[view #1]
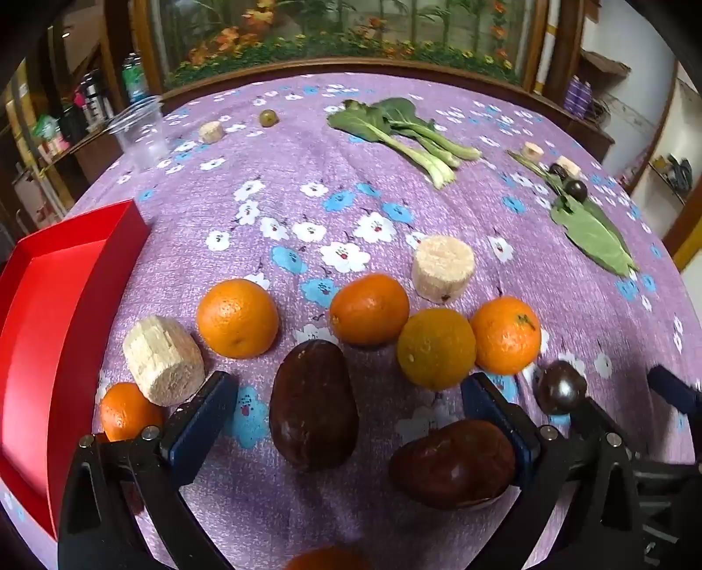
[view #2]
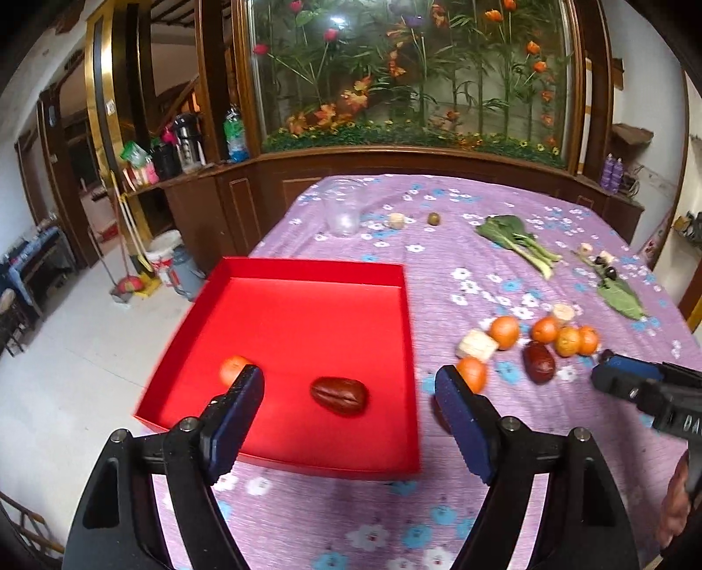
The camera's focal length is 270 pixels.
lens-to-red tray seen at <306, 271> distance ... 0.333 meters
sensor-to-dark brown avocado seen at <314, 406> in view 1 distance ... 0.082 meters
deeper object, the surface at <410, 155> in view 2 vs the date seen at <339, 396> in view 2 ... the surface at <410, 155> in view 2
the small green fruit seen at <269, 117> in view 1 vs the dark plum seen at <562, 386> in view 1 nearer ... the dark plum
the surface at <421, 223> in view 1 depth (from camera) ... 0.168 meters
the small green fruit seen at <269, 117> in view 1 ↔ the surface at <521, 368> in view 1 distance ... 0.344 meters
